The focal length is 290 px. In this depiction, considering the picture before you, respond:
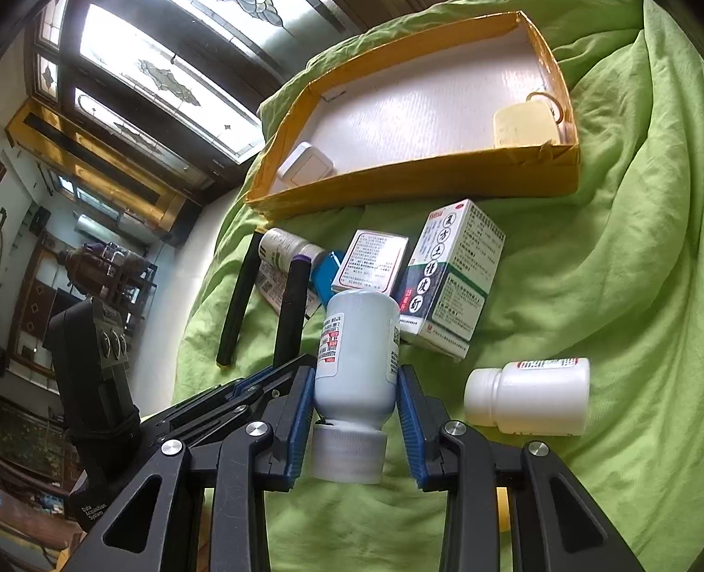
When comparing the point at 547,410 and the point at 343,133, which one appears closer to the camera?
the point at 547,410

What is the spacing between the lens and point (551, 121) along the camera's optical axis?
0.413 feet

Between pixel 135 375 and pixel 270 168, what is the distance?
2866 millimetres

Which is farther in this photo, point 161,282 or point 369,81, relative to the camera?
point 161,282

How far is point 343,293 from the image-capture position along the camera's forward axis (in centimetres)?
11.3

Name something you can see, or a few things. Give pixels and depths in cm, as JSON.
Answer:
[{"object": "pale blue bottle", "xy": [357, 355], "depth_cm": 10.0}]

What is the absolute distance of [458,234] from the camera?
0.423ft

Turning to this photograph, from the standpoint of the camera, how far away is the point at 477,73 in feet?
0.665

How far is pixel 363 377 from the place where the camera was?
0.097m

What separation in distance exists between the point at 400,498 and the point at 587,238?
17.2 cm

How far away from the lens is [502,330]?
0.136 meters

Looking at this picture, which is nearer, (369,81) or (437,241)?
(437,241)

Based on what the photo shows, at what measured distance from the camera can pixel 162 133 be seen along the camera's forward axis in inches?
58.87

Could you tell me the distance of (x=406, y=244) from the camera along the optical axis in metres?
0.164

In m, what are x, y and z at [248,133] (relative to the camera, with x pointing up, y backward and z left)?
(0.930, -1.480, 0.621)

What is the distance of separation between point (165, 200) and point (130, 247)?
1.465 m

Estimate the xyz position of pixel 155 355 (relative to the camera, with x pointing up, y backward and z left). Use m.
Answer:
(-0.546, -1.908, 1.620)

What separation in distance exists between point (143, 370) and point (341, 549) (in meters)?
2.703
